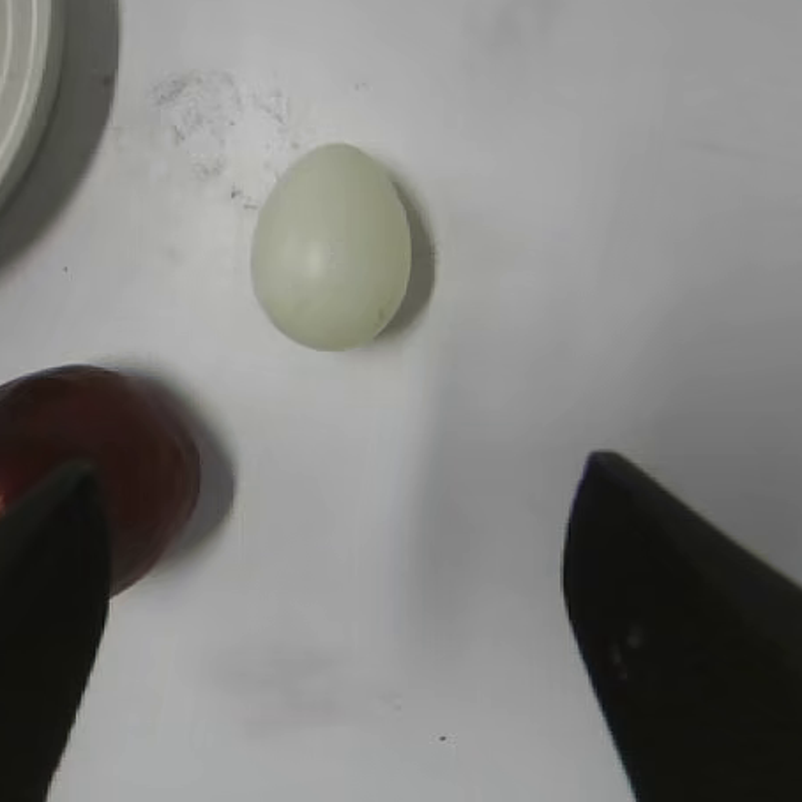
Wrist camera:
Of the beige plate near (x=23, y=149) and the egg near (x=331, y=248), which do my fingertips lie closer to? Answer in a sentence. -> The egg is the nearer one.
